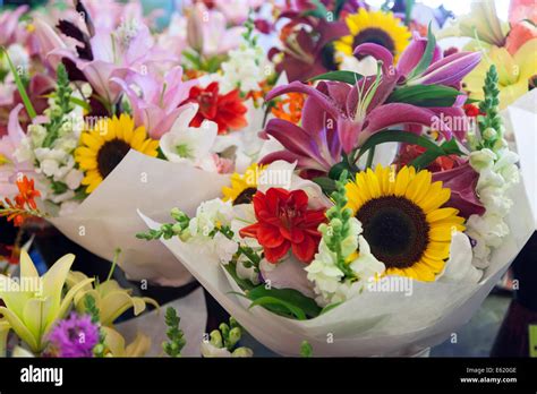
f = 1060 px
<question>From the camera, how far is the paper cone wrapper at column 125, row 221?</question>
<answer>Looks like 125.8 cm.</answer>
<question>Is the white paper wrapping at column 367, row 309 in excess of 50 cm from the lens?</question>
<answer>yes</answer>
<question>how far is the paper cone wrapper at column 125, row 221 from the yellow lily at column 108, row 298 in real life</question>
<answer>roughly 9.5 cm</answer>
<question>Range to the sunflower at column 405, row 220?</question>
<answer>Around 110.1 cm.</answer>
